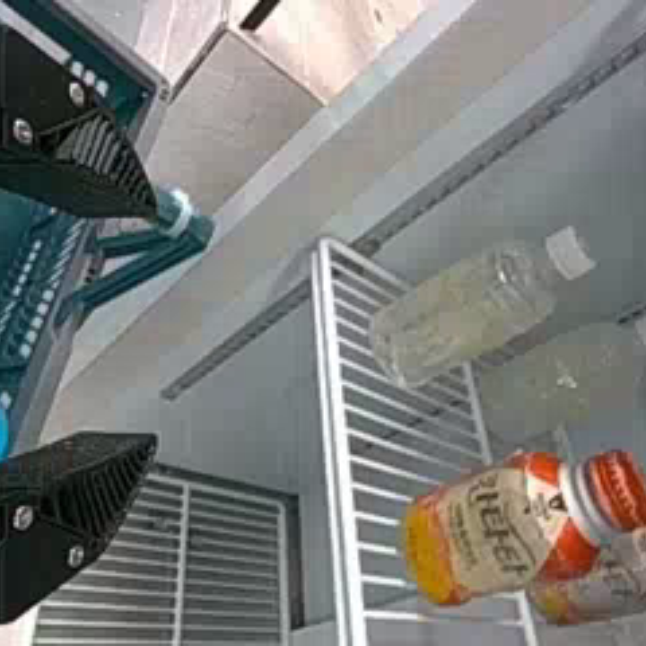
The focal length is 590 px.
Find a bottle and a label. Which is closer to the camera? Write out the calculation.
Bottle: at (485, 300), depth ~ 36.5 cm
Label: at (501, 512), depth ~ 29.3 cm
Depths: 29.3 < 36.5
Closer: label
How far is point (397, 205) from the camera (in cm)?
43.2
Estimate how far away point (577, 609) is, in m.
0.381
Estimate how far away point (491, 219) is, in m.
0.451
